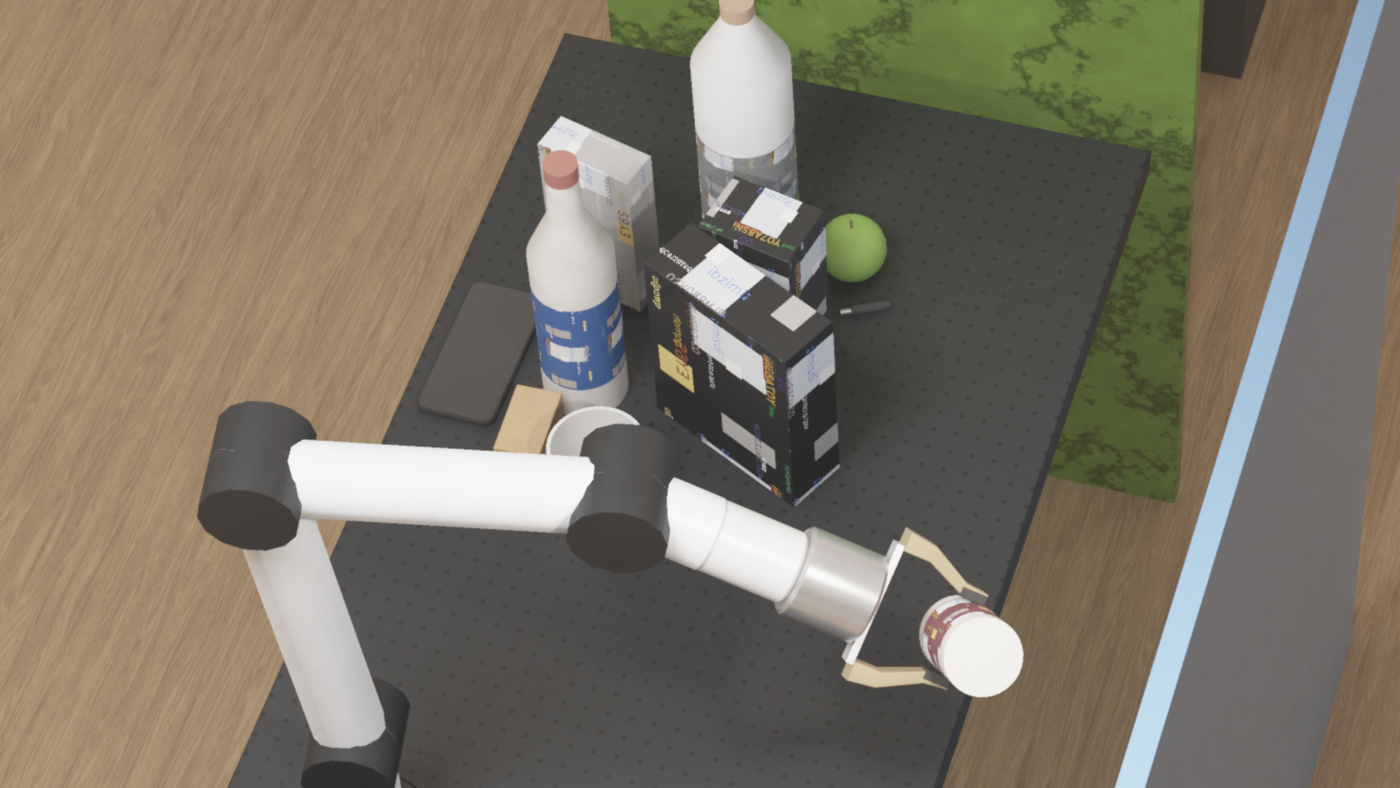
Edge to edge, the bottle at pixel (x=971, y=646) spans 0.06 m.
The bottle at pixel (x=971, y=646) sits 3.37 m from the camera.
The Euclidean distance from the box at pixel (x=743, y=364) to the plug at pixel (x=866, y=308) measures 0.26 m.
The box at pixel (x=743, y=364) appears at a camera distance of 3.86 m.
